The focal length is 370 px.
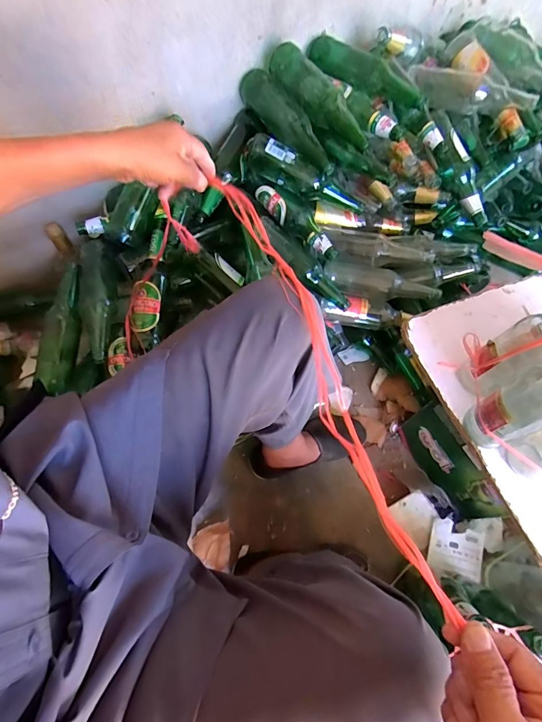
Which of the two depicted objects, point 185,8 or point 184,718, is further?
point 185,8

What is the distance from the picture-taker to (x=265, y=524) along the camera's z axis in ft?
2.454

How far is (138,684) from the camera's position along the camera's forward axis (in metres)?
0.322

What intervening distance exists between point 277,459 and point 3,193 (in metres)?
0.567

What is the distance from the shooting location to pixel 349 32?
80.0cm

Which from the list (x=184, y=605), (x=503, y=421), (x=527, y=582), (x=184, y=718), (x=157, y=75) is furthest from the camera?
(x=157, y=75)

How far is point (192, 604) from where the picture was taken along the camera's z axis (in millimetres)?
388

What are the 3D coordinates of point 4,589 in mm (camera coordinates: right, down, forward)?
(-180, 154, 251)

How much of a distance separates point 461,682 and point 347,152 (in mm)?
793

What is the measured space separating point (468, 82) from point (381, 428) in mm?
735

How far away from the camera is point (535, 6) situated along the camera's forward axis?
948 mm

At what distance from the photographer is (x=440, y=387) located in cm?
60.3

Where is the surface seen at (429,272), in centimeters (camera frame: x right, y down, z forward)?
(37.1, -20.7, 86.8)

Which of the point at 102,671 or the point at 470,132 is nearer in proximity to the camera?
the point at 102,671

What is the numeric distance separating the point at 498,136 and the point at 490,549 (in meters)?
0.967

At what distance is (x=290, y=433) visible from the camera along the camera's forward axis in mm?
623

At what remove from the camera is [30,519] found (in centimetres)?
29.8

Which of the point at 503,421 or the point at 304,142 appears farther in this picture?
the point at 304,142

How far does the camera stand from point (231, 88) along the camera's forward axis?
75.7 centimetres

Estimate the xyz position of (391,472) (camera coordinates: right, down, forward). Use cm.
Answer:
(26.2, 24.1, 80.5)

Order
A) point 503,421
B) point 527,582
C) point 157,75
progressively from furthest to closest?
point 157,75, point 527,582, point 503,421

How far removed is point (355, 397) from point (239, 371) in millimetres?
541

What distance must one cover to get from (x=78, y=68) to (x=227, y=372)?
24.12 inches
